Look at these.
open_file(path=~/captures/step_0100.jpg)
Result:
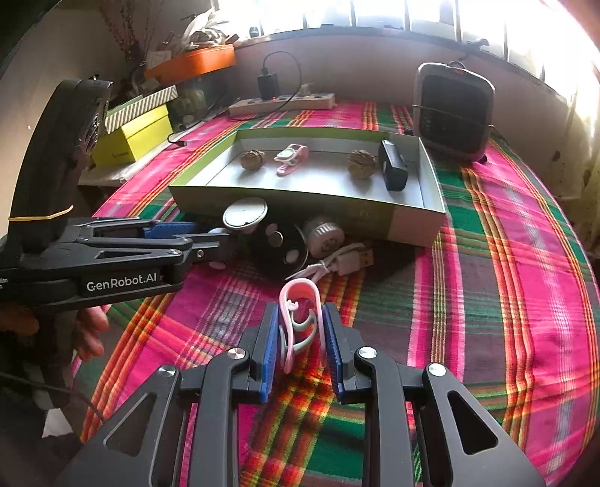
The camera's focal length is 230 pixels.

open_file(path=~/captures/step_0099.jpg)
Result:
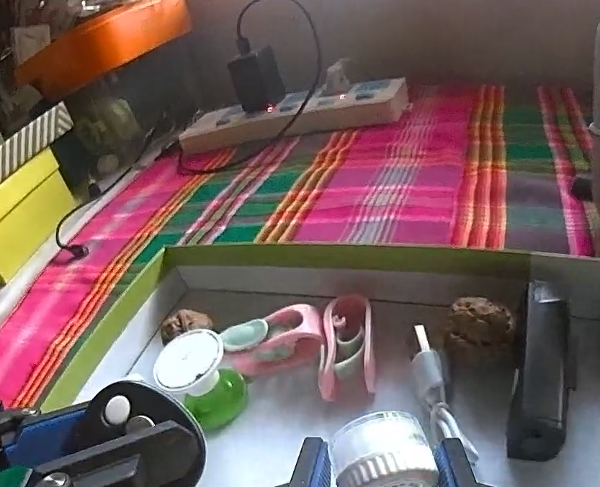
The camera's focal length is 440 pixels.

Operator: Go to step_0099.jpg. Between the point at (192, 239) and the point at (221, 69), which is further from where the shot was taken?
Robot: The point at (221, 69)
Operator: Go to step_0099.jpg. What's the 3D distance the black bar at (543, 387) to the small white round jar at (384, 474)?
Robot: Around 6.7 cm
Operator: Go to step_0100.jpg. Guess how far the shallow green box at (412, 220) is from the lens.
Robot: Around 14.4 cm
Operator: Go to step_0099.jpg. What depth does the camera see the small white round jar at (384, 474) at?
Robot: Around 9.1 cm
